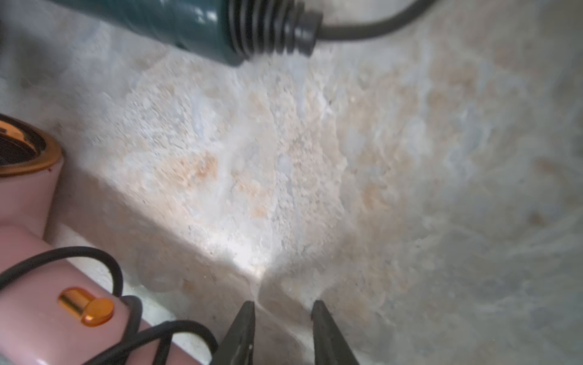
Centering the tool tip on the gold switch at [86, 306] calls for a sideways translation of 8.8 centimetres left.
